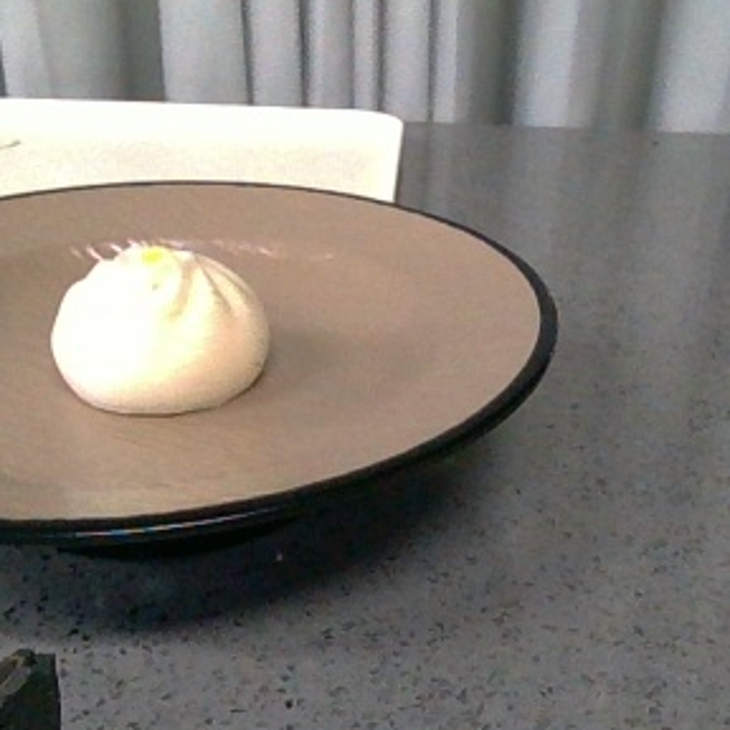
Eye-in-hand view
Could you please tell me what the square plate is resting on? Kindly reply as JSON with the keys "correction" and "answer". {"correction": "The plate is round, not square.", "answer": "It is resting on a speckled surface."}
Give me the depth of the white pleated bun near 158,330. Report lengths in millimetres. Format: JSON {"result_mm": 258}
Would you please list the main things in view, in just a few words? Bun, plate, speckled tabletop, curtain, pale flat-sided object
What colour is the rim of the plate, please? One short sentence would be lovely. The rim of the plate is black.
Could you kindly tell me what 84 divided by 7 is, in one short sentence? 84 divided by 7 is 12.
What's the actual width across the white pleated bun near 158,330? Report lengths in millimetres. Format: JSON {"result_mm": 57}
